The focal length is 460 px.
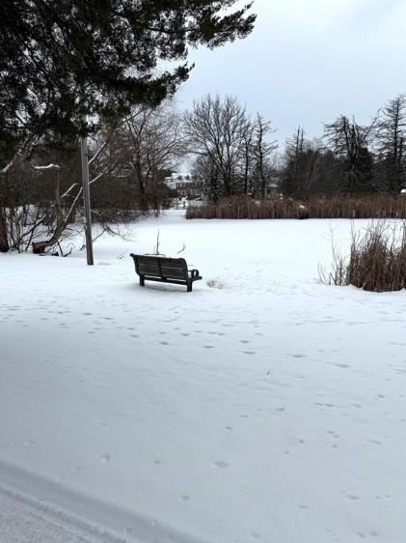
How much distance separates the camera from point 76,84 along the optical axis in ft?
14.7

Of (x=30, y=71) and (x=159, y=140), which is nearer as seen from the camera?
(x=30, y=71)

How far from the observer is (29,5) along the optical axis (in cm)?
396

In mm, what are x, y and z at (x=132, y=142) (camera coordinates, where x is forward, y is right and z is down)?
(31797, -4734, -8613)

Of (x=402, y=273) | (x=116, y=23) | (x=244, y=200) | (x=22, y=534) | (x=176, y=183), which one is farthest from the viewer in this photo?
(x=176, y=183)

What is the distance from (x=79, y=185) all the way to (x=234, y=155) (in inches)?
1091

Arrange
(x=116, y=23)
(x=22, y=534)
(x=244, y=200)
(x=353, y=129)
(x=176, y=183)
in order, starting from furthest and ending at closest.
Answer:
1. (x=176, y=183)
2. (x=353, y=129)
3. (x=244, y=200)
4. (x=116, y=23)
5. (x=22, y=534)

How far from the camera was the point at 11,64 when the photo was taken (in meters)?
4.30

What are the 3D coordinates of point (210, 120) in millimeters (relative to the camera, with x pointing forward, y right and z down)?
(44069, 746, -13985)

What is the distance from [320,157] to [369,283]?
4614cm

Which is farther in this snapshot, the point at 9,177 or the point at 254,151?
the point at 254,151

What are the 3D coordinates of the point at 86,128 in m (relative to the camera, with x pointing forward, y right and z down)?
(4.89, -1.20, -1.47)

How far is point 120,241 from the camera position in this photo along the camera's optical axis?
67.5 ft

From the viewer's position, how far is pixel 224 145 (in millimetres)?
44877

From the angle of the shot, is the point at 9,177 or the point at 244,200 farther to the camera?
the point at 244,200

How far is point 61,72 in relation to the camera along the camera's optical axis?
438 centimetres

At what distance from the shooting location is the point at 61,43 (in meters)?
4.26

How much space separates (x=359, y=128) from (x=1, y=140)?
163ft

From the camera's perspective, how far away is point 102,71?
436cm

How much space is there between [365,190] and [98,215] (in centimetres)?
3326

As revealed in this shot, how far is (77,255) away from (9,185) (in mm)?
3223

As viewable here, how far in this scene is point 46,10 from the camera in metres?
3.98

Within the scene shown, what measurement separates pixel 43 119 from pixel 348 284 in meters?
6.72
